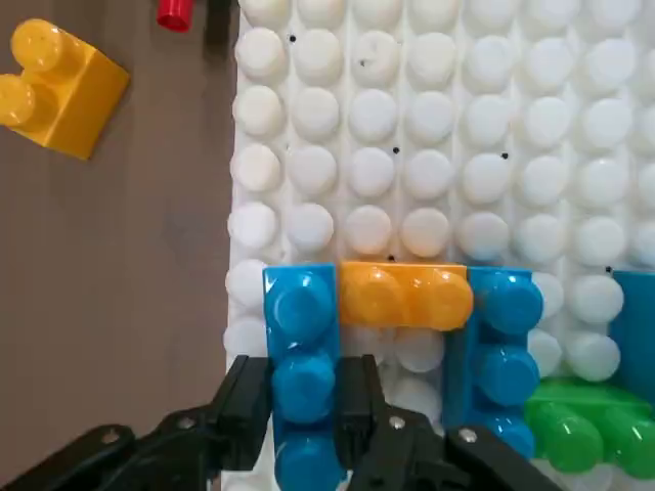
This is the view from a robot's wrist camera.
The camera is 9.9 inches above the tabletop.
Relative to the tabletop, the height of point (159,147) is 0.0 inches.
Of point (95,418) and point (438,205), point (95,418) is lower.
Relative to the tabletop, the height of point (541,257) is 1.4 inches.
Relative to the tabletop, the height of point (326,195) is 1.3 inches.
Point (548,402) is 2.3 inches above the tabletop.
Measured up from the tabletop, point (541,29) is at 1.3 inches.
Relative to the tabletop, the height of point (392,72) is 1.4 inches.
